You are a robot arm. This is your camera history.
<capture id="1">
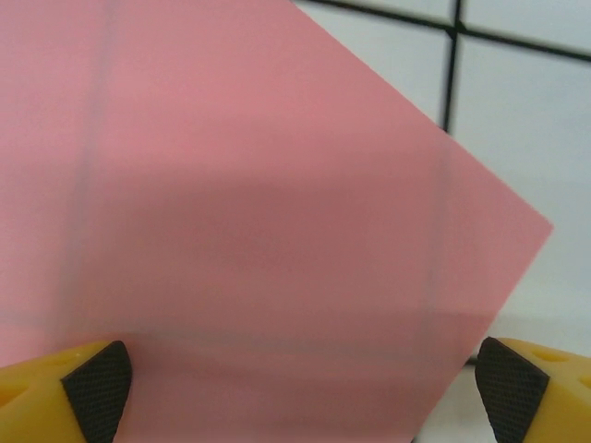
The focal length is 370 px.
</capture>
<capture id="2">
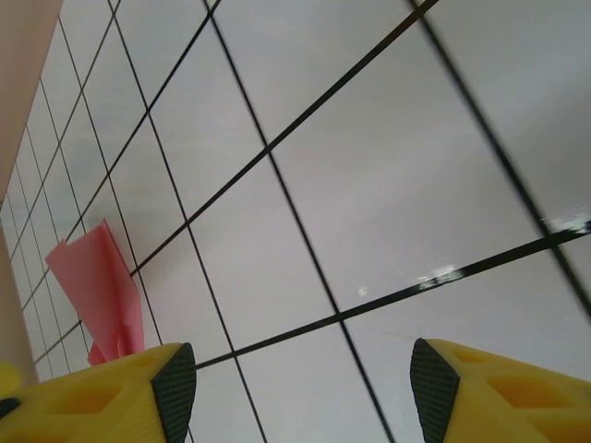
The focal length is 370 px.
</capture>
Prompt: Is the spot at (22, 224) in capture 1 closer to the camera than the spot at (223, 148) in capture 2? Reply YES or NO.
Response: YES

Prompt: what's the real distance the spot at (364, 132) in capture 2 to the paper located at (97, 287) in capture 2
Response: 11.9 inches

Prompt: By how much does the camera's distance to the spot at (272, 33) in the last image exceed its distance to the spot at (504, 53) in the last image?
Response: 2.7 inches

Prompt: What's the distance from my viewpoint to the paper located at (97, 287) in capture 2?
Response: 13.7 inches

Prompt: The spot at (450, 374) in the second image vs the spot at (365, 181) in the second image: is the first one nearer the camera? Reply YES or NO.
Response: YES

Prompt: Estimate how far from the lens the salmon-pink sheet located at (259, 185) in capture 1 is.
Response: 4.0 inches

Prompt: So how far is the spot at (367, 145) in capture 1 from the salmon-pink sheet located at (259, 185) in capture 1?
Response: 1.3 inches

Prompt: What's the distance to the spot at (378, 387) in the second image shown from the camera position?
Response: 6.9 inches

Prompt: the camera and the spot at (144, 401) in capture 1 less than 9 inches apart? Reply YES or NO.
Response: YES

